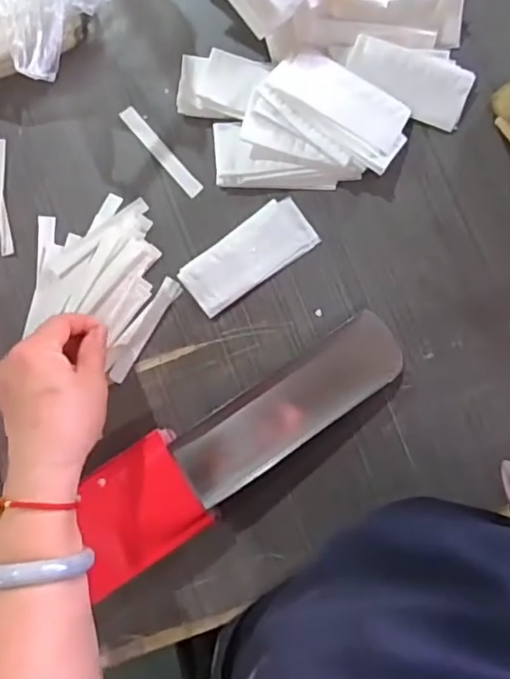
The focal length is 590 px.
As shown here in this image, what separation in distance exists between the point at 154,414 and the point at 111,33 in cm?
31.6

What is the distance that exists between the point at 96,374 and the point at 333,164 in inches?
9.03

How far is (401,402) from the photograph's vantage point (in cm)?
47.0

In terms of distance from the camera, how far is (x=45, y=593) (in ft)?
1.193

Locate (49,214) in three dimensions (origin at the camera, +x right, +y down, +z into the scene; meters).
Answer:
(-0.170, -0.106, 0.479)

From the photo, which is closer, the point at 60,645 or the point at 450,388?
the point at 60,645

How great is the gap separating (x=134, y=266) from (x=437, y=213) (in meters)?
0.241

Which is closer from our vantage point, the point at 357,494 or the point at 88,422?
the point at 88,422

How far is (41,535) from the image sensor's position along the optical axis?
0.368 meters

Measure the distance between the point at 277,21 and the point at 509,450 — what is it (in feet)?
1.176

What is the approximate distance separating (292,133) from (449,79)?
12.7cm

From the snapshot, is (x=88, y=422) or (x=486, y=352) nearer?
(x=88, y=422)

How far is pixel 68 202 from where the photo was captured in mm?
477

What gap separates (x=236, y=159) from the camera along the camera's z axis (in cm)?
44.4

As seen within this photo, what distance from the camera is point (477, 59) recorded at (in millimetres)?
439

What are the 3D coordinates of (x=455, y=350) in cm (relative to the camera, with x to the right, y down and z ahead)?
(15.3, 0.5, 46.2)

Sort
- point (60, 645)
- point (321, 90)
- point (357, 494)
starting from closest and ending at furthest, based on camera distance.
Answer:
1. point (60, 645)
2. point (321, 90)
3. point (357, 494)

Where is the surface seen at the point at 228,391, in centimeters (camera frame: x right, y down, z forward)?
(-2.1, 3.7, 48.4)

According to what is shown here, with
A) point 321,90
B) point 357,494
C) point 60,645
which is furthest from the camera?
point 357,494

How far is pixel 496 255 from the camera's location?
0.452 meters

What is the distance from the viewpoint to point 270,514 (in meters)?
0.481

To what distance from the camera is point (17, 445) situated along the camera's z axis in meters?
0.382

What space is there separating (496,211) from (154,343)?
0.288m
